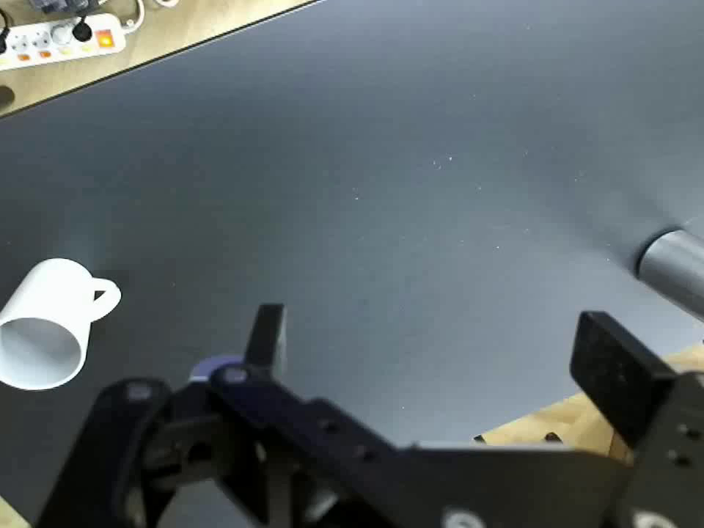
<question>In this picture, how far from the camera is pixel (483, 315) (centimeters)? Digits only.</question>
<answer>77.1</answer>
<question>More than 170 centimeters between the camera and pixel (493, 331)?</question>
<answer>no</answer>
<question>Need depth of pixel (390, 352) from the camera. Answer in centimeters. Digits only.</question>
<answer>75.5</answer>
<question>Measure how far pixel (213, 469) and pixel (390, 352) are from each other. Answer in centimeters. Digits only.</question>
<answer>65.1</answer>
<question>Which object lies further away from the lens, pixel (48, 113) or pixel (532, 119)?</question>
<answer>pixel (532, 119)</answer>
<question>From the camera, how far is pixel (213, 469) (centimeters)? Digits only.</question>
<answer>11.4</answer>
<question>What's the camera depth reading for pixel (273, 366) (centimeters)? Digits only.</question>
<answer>12.8</answer>
